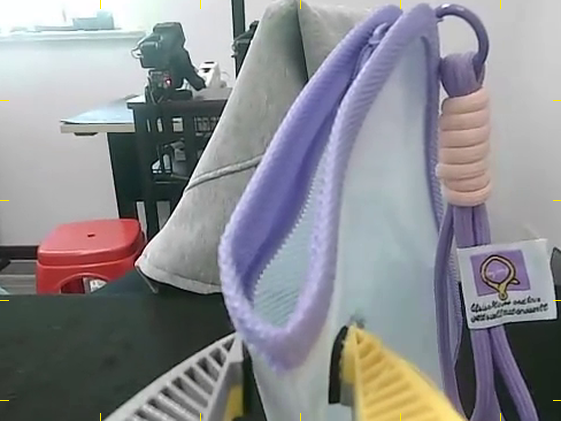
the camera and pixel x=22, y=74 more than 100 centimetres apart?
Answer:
Yes
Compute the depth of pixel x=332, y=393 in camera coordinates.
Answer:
11.4 centimetres
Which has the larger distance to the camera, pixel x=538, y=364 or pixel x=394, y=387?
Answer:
Pixel x=538, y=364
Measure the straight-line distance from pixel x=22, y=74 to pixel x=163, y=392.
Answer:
230.9 centimetres
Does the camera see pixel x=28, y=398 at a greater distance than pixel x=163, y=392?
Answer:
Yes
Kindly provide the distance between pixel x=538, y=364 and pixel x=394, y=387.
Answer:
29.8 centimetres
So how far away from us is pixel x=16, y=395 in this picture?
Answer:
32.8 centimetres
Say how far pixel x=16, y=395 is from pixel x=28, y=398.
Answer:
1.0 centimetres
